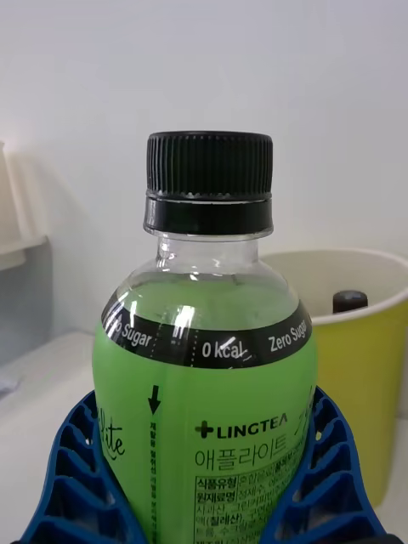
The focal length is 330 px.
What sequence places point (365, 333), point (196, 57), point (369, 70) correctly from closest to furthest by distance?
point (365, 333)
point (369, 70)
point (196, 57)

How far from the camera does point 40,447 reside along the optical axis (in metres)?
0.487

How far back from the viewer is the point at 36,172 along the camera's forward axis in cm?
75.0

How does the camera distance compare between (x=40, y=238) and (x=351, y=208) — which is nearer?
(x=351, y=208)

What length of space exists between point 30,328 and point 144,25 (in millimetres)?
903

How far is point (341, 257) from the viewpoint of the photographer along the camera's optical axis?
37.9 centimetres

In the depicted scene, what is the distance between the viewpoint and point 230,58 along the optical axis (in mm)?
405

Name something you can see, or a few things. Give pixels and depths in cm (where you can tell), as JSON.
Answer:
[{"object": "bin", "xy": [361, 357], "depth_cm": 24.9}, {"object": "bottle", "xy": [204, 357]}]

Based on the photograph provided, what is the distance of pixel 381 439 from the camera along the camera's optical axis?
298mm

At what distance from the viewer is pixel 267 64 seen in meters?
0.381

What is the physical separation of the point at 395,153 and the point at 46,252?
788 mm

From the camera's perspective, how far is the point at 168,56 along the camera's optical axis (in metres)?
0.458

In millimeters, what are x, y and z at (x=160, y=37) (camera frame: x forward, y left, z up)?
(458, 59, 327)

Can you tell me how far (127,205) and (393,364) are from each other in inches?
19.59

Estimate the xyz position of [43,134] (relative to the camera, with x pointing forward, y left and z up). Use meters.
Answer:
(0.691, 0.332, 0.289)

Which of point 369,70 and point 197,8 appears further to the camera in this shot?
point 197,8

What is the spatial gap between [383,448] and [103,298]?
62.4cm

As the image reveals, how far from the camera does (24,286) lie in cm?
97.2
